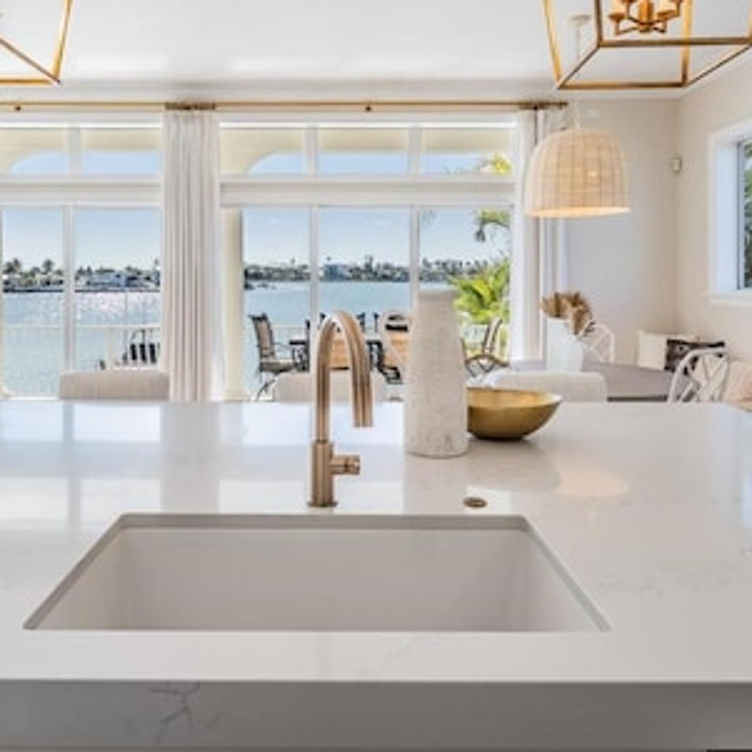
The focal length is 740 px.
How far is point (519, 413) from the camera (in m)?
1.481
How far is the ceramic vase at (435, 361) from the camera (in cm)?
138.6
